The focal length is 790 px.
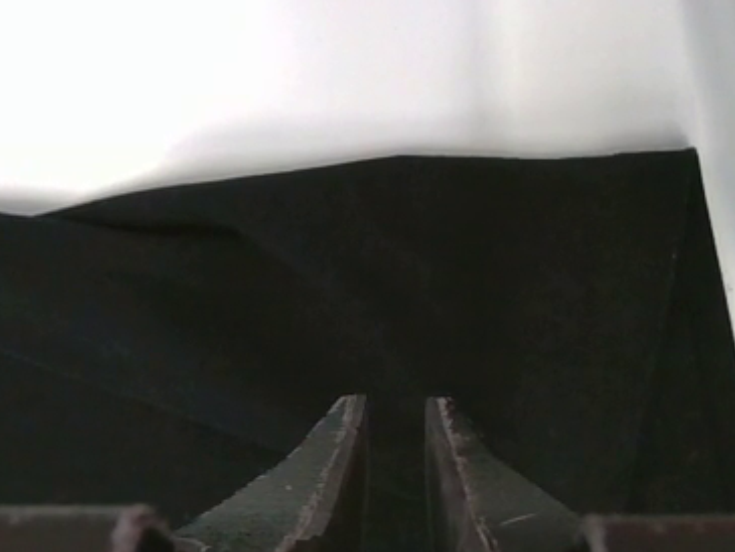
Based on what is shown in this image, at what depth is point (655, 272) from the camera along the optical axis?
214 millimetres

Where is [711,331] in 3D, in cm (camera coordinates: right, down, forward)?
(9.5, 1.5, 21.2)

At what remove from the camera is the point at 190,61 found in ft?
0.81

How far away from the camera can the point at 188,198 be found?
0.831 ft

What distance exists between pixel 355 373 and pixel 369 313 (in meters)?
0.02

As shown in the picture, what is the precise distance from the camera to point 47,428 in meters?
0.28

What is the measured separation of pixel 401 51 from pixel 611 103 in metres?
0.06

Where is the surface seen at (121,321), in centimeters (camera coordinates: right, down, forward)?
(-8.2, 1.5, 26.7)

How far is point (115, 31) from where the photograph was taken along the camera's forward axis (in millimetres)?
254

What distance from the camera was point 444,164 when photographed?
0.23 m

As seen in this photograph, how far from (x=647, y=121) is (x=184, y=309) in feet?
0.50

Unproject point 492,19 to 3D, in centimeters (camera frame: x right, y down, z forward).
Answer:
(3.5, -7.1, 21.9)

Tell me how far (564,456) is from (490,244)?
6.6 cm

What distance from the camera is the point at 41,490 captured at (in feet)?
0.95

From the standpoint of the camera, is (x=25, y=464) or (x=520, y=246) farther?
(x=25, y=464)

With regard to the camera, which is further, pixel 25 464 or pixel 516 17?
pixel 25 464

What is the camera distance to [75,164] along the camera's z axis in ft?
0.87

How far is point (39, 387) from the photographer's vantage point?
0.28m

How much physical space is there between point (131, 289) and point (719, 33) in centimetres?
19.3
